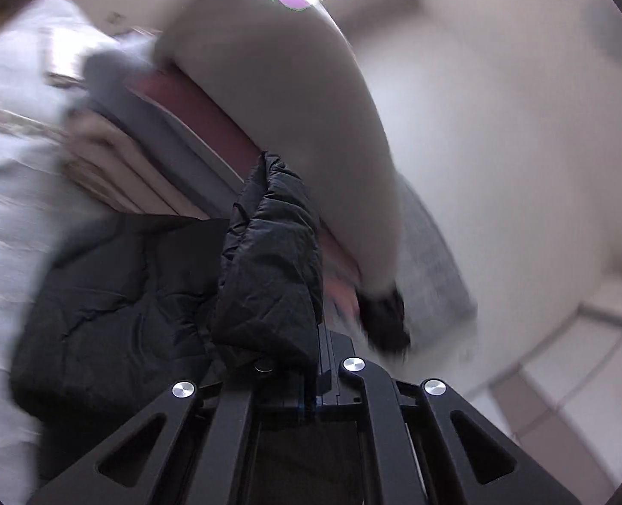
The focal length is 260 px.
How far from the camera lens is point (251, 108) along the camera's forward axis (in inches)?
13.60

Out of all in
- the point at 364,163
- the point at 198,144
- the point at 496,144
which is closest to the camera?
the point at 198,144

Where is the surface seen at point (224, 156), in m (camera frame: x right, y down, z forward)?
(-0.133, -0.148, 0.374)

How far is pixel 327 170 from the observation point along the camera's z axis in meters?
0.468

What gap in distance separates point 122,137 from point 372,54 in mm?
2694

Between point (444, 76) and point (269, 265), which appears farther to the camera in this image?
point (444, 76)

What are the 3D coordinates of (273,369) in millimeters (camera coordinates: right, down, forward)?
(-12, 38, 79)

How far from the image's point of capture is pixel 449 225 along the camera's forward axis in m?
1.789

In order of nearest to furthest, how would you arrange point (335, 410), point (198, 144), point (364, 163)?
point (335, 410) < point (198, 144) < point (364, 163)

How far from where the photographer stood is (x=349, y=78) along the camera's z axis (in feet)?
1.136

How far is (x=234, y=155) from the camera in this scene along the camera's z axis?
384mm

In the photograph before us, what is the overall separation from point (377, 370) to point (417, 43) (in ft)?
9.739

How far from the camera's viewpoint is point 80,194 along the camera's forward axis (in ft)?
0.886

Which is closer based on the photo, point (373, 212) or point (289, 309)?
point (289, 309)

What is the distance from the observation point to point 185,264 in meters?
0.202

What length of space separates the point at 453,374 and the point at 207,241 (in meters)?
2.166

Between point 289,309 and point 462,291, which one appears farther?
point 462,291

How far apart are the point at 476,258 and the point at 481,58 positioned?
182.4 cm

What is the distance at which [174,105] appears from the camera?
0.959 feet

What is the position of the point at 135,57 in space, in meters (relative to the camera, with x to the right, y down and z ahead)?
(-0.271, -0.302, 0.256)

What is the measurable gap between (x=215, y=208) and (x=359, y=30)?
9.168ft

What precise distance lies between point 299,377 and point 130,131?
417 millimetres

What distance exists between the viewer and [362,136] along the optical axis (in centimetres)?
42.5
